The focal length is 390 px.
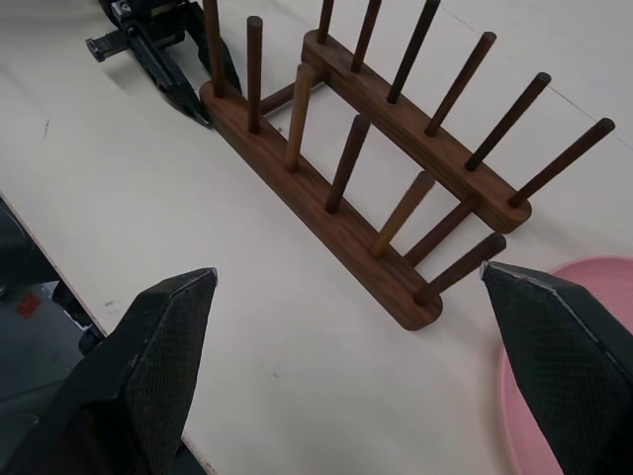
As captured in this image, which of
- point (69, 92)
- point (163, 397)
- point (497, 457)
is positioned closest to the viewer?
point (163, 397)

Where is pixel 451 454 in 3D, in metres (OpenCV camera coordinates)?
(0.079, 0.123, 0.224)

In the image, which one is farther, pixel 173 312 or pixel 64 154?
pixel 64 154

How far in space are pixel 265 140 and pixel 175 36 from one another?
11.1cm

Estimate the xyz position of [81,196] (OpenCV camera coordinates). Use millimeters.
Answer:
(-152, -28, 258)

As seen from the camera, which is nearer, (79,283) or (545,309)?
(545,309)

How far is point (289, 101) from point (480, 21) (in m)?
0.245

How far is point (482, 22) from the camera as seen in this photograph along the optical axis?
0.405 m

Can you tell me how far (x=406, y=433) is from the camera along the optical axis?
226 millimetres

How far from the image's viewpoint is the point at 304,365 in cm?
23.3

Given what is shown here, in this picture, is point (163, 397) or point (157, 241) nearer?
point (163, 397)

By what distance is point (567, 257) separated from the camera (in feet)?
0.949

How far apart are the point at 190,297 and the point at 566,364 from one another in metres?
0.075

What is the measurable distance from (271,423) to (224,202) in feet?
0.468

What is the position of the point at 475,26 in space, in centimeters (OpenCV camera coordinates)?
(16.6, -21.7, 39.9)

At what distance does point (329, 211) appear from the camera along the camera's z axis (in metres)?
0.254

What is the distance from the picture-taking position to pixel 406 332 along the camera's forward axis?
0.251 meters

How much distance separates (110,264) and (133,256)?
14 mm

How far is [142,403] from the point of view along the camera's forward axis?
63 millimetres

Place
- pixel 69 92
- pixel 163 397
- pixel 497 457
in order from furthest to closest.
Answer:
pixel 69 92 → pixel 497 457 → pixel 163 397

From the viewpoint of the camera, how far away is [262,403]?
0.221m

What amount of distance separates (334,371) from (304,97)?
159 millimetres

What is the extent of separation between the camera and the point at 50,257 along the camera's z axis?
0.781 feet
